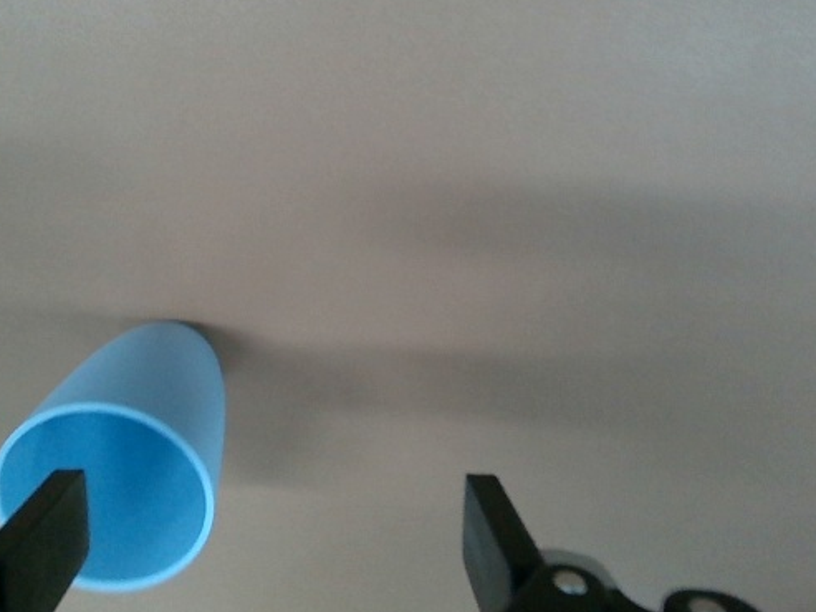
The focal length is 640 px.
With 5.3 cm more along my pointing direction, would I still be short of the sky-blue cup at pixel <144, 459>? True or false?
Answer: True.
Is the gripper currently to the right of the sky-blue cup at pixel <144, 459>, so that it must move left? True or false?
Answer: True.
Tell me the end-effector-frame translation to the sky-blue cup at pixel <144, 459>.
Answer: 6.9 cm to the left; 4.7 cm down; 12.2 cm forward.
